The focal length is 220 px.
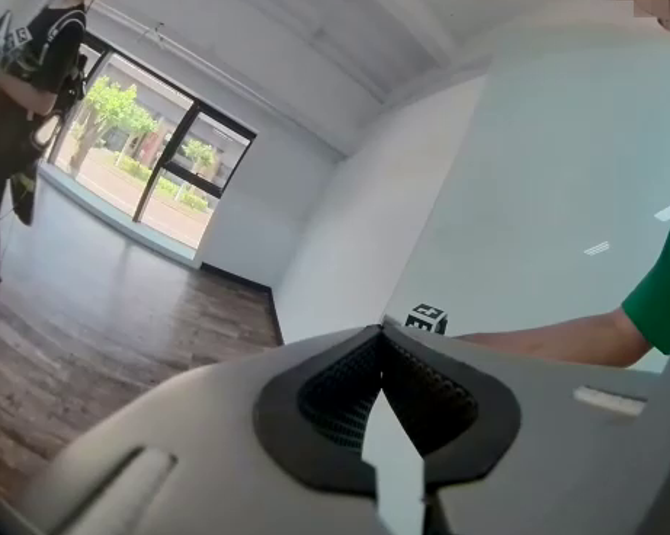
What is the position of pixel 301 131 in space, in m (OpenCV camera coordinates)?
(-0.458, -1.589, 2.312)

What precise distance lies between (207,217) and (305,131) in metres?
1.598

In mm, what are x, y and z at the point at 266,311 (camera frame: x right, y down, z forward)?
(-767, 505, 2519)

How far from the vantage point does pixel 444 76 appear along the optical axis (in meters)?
1.478

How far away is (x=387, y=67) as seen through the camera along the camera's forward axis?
6.544 ft

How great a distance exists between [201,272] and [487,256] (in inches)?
110.95

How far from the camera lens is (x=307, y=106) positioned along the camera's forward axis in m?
2.216

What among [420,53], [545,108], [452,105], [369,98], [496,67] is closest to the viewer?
[545,108]

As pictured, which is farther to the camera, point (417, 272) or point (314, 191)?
point (314, 191)

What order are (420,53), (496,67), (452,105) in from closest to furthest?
(496,67) → (452,105) → (420,53)

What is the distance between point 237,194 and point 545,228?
2.793 m

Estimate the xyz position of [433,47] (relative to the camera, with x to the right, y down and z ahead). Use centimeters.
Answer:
(88.6, -214.6, 131.5)

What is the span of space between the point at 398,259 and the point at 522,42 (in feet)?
5.934

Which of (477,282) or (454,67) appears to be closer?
(477,282)

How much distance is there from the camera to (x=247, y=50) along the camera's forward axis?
5.728ft

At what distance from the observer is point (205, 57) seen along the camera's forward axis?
144.1 centimetres

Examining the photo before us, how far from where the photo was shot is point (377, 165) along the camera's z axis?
1.798 metres

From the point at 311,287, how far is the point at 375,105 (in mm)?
2526

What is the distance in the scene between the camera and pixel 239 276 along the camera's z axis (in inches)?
108.88

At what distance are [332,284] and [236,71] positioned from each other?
2.320m

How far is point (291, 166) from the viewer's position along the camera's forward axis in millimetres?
2525

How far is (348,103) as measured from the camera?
2.339m

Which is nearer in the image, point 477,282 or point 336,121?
point 477,282
